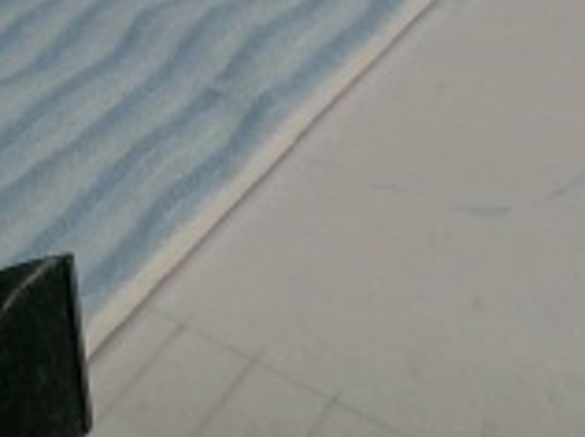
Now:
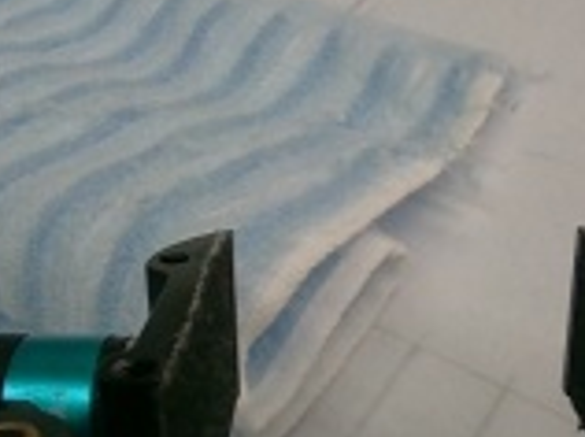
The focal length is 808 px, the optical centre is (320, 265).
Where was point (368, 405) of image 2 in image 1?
[132, 376]
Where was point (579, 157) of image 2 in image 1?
[353, 164]
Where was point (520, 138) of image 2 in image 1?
[304, 147]
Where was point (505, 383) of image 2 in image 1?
[255, 356]
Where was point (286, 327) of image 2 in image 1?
hidden
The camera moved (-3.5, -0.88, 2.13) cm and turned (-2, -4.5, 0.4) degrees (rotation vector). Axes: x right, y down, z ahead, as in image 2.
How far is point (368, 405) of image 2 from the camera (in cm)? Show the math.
Match in image 1: (132, 376)
Lens distortion: small
With the camera's turn undone = (132, 376) rotated by (2, 4.5, -0.4) degrees = (199, 347)
Disparity in x = 199 - 368 = -169 px
Pixels from centre = 199 - 320 = -121 px
Depth = (focal length * move right - pixels from centre * move ahead) / disparity = (808 * (-3.5) - (-121) * 2.13) / (-169) = (-2828 - (-257.73)) / (-169) = -2570.27 / (-169) = 15.2 cm
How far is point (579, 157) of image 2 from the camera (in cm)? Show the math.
Match in image 1: (353, 164)
Lens distortion: small
With the camera's turn undone = (353, 164) rotated by (2, 4.5, -0.4) degrees = (416, 134)
Disparity in x = 416 - 579 = -163 px
Pixels from centre = 416 - 320 = 96 px
Depth = (focal length * move right - pixels from centre * move ahead) / disparity = (808 * (-3.5) - 96 * 2.13) / (-163) = (-2828 - 204.48) / (-163) = -3032.48 / (-163) = 18.6 cm
